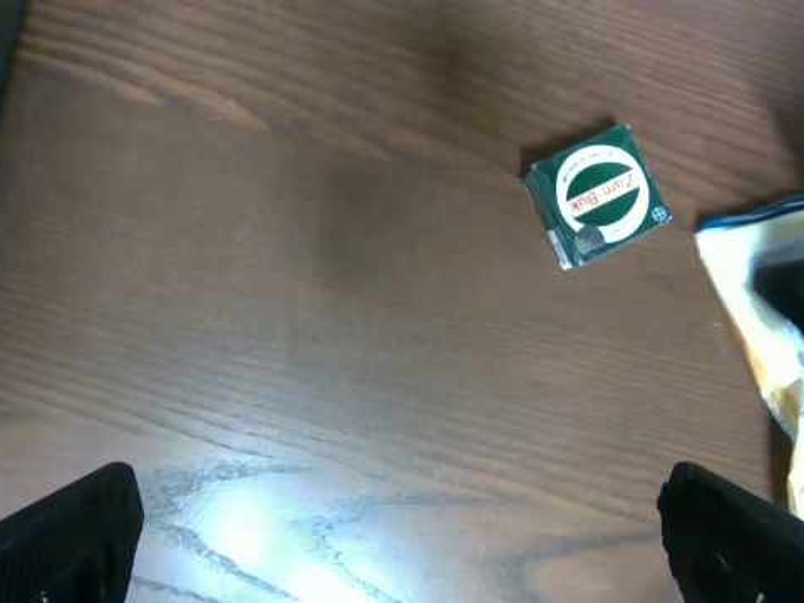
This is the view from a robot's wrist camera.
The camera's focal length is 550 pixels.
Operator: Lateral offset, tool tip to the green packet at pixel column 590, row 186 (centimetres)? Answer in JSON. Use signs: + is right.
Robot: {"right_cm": 10.9}
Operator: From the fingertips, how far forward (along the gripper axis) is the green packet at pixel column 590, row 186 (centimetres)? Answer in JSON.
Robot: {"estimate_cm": 23.3}
